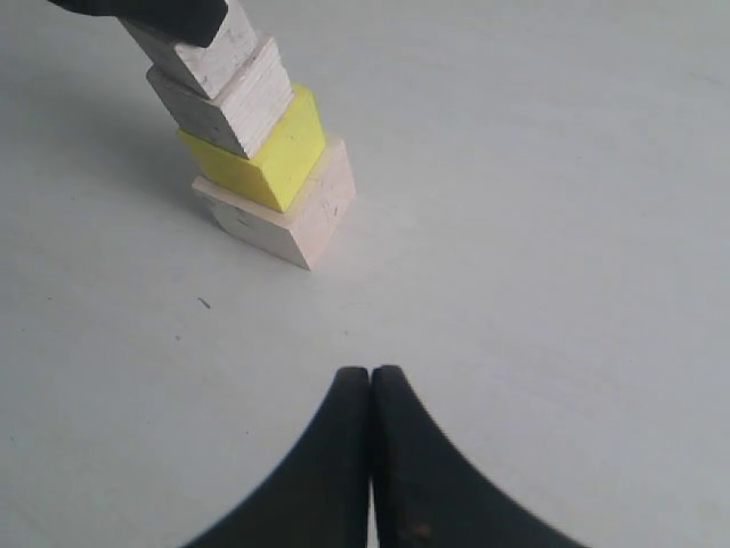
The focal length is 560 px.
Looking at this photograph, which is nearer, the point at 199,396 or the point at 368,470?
the point at 368,470

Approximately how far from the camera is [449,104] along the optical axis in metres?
0.488

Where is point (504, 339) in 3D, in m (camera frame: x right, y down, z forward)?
(0.101, 0.062, 0.402)

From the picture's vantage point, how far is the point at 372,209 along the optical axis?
0.457 meters

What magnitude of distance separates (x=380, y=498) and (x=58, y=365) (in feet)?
1.361

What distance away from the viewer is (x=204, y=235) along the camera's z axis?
46.6 cm

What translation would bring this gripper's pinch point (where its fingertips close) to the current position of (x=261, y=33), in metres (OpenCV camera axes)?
(-0.055, -0.148, 0.175)

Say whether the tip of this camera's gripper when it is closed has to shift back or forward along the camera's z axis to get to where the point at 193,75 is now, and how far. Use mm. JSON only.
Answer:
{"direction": "forward", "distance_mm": 142}

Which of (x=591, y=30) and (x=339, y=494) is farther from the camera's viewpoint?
(x=591, y=30)

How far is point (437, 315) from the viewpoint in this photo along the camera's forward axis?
0.415m

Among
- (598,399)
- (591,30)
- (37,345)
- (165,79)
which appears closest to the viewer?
(165,79)

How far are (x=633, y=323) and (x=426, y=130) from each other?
22.1 cm

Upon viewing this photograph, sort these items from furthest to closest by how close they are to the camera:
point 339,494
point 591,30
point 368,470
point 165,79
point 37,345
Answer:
point 591,30 → point 37,345 → point 165,79 → point 368,470 → point 339,494

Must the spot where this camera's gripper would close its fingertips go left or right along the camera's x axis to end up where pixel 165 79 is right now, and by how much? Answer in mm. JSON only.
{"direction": "left", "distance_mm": 102}

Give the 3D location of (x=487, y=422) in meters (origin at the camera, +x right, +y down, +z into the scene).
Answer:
(0.084, 0.115, 0.381)

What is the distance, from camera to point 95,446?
40.8cm

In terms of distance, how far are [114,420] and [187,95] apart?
10.10 inches

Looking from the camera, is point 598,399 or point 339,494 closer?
point 339,494

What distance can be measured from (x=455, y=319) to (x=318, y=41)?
0.975 ft

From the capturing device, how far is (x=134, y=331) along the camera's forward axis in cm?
44.0

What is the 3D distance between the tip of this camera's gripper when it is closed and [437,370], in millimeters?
288

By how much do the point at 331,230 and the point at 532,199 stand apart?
6.29 inches

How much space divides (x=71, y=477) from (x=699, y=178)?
512mm

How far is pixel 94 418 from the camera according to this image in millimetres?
416

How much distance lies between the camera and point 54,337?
446 mm

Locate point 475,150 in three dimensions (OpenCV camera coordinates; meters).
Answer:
(0.092, -0.085, 0.467)

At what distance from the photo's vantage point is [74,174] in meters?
0.506
